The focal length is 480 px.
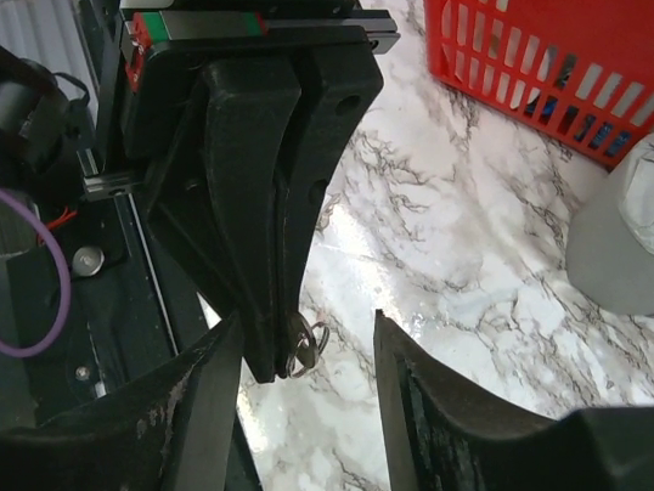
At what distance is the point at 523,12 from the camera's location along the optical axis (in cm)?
33.7

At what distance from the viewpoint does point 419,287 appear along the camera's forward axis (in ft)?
1.313

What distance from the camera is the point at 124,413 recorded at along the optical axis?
0.244 feet

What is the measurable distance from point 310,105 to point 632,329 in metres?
0.362

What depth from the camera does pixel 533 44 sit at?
0.356 m

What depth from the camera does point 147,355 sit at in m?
0.402

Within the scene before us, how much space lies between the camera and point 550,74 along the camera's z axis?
1.209 ft

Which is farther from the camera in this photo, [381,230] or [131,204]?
[131,204]

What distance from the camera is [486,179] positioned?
1.415 ft

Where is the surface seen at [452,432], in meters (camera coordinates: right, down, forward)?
(0.016, 0.024, 0.060)

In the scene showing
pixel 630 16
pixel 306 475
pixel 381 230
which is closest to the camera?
pixel 630 16

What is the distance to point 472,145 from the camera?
0.445 metres

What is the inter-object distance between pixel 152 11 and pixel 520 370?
35.5 cm

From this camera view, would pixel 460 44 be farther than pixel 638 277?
Yes

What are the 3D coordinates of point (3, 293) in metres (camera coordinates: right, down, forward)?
(-0.298, 0.044, 0.433)

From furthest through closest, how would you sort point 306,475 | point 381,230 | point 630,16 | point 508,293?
1. point 381,230
2. point 508,293
3. point 306,475
4. point 630,16

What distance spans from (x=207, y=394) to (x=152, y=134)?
0.234ft

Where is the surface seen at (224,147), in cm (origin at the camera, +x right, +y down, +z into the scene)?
(-2.5, -2.4, 11.8)

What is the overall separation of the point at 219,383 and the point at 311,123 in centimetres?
7.1

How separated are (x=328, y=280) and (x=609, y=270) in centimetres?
21.3

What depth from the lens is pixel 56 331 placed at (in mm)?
369

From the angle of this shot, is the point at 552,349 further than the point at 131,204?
No

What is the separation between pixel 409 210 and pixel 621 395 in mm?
221
